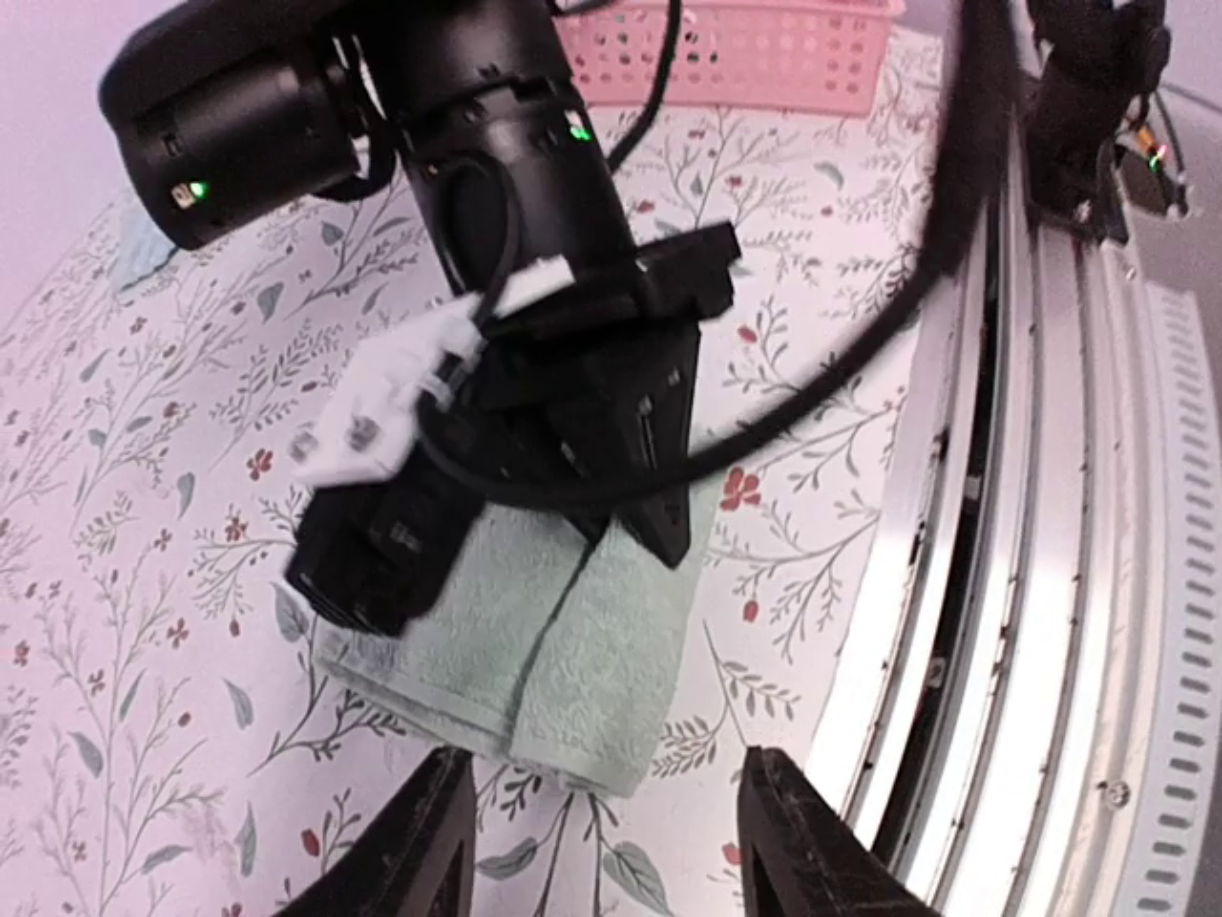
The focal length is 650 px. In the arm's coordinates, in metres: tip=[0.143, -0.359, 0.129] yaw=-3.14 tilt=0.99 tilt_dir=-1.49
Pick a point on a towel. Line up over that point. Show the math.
Towel: at (541, 667)
Where the gripper would land: (655, 791)
Gap right in the picture ≈ -0.031 m
Gap up in the picture ≈ 0.037 m
Picture right, in the arm's axes = (cos(yaw), sin(yaw)) = (cos(-3.14), sin(-3.14)) = (-1.000, -0.002)
Picture up, in the arm's axes = (-sin(yaw), cos(yaw)) = (0.002, -1.000)
Move = gap right × picture right + gap up × picture up = -0.031 × (-1.000, -0.002) + 0.037 × (0.002, -1.000) = (0.031, -0.037) m
New position = tip + move = (0.143, -0.359) + (0.031, -0.037) = (0.174, -0.396) m
Length of the move = √(0.031² + (-0.037)²) = 0.048 m
Lined up before the move (within 0.02 m)? 0.048 ≥ 0.02, so no
